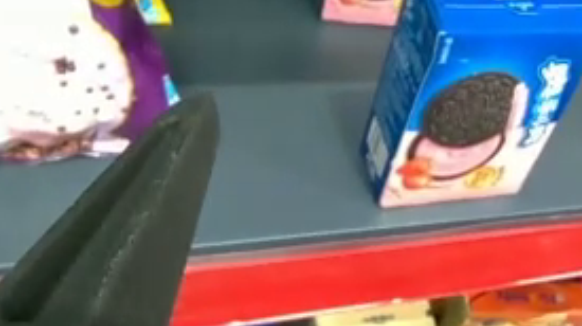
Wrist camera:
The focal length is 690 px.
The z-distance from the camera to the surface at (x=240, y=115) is 465 millimetres.
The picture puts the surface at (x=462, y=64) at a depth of 335 millimetres.
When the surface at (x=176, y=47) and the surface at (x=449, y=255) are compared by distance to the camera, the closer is the surface at (x=449, y=255).
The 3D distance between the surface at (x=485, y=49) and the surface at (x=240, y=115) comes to 188 millimetres.
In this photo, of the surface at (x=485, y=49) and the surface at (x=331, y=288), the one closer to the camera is the surface at (x=485, y=49).
